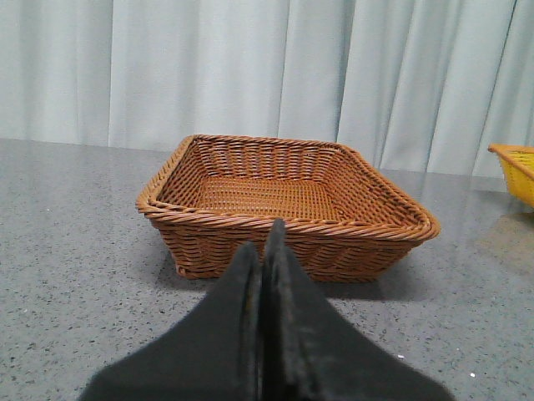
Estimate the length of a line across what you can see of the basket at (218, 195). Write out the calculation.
Actual span ≈ 23.9 cm
Edge pixels: (137, 205), (427, 212)
Apparent span = √((427 − 137)² + (212 − 205)²) = 290 px
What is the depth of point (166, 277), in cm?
33.7
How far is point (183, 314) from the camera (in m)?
0.291
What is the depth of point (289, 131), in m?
0.780
